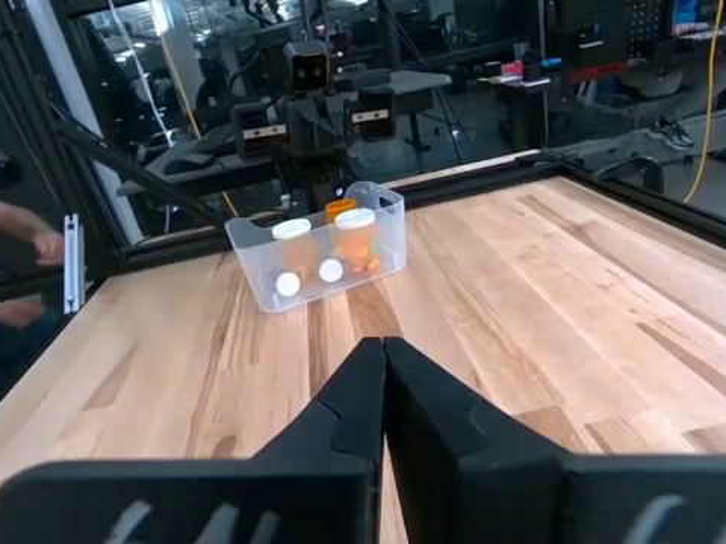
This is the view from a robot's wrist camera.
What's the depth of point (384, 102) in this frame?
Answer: 59.2 cm
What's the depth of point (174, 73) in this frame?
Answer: 335.2 cm
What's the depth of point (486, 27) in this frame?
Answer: 341.7 cm
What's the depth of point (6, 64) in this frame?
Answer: 61.4 cm
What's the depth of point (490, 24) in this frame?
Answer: 341.6 cm
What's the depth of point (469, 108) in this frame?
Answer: 351.4 cm
